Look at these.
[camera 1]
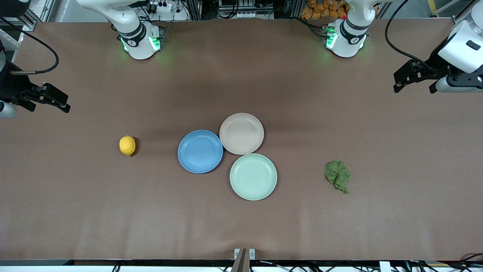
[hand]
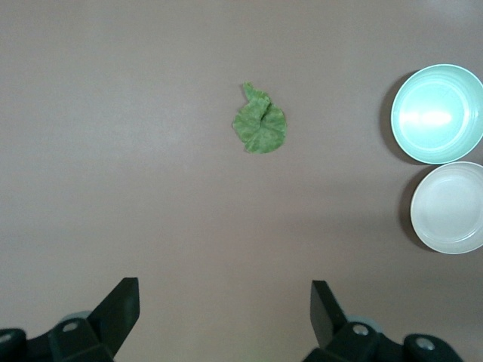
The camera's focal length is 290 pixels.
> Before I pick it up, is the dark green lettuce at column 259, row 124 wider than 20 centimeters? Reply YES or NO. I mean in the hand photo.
NO
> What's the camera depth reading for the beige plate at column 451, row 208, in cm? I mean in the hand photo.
about 62.7 centimeters
